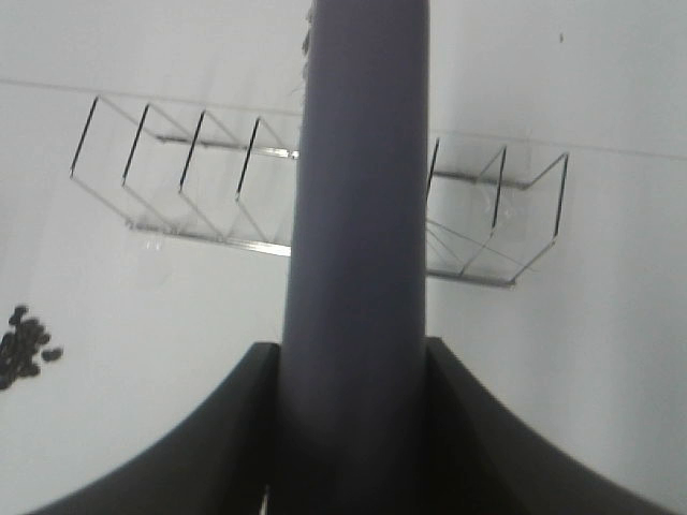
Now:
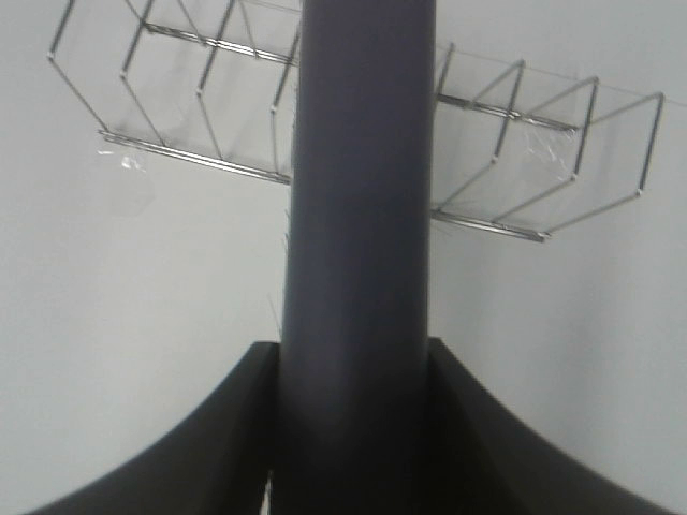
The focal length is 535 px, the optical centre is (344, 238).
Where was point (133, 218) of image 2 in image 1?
[154, 291]
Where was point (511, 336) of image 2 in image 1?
[488, 378]
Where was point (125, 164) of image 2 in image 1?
[147, 247]
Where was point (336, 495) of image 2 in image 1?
moved
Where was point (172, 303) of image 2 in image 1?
[185, 361]
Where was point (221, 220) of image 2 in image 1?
[225, 288]
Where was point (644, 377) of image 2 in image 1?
[625, 412]
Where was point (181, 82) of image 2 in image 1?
[191, 176]
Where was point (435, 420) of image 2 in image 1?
on the gripper
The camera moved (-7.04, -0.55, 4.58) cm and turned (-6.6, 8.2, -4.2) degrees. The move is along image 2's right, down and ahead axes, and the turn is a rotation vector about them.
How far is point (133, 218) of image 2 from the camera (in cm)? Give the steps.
In image 1: (154, 291)
Lens distortion: small
With the camera's turn undone = (154, 291) rotated by (6.6, -8.2, 4.2) degrees = (62, 213)
Parallax in x = 62 - 133 = -71 px
Pixels from centre = 62 - 344 = -282 px
Depth = (focal length * move right - pixels from centre * move ahead) / parallax = (535 * (-7.04) - (-282) * 4.58) / (-71) = (-3766.4 - (-1291.56)) / (-71) = -2474.84 / (-71) = 34.9 cm
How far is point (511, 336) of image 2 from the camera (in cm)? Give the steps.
In image 1: (488, 378)
Lens distortion: small
With the camera's turn undone = (488, 378) rotated by (6.6, -8.2, 4.2) degrees = (398, 318)
Parallax in x = 398 - 511 = -113 px
Pixels from centre = 398 - 344 = 54 px
Depth = (focal length * move right - pixels from centre * move ahead) / parallax = (535 * (-7.04) - 54 * 4.58) / (-113) = (-3766.4 - 247.32) / (-113) = -4013.72 / (-113) = 35.5 cm
